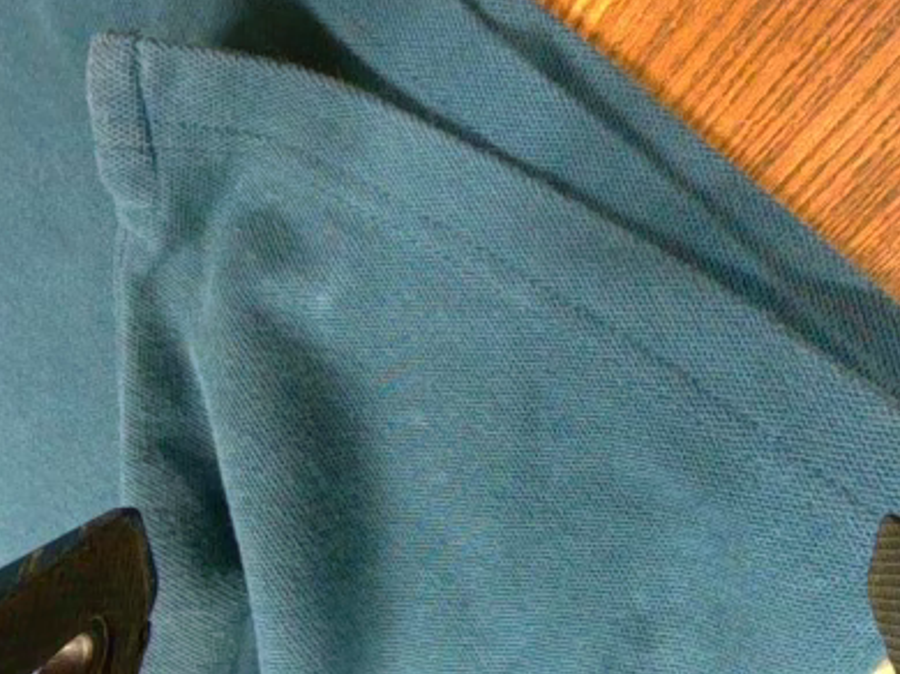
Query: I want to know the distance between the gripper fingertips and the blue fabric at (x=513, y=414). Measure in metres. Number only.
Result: 0.058
